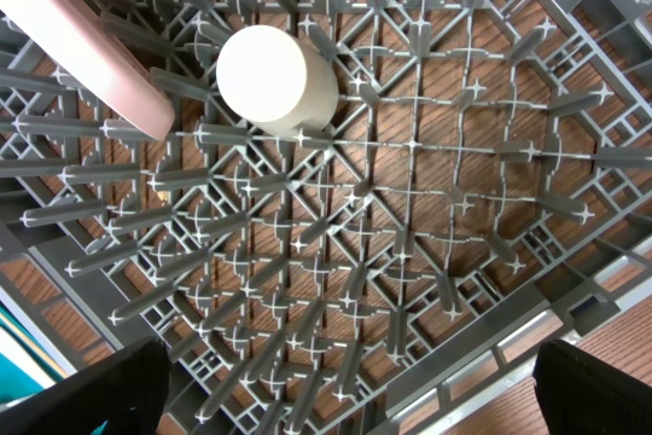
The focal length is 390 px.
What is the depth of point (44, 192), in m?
0.398
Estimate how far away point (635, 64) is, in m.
0.280
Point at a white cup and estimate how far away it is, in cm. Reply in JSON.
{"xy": [275, 77], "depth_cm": 23.8}
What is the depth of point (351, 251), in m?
0.356
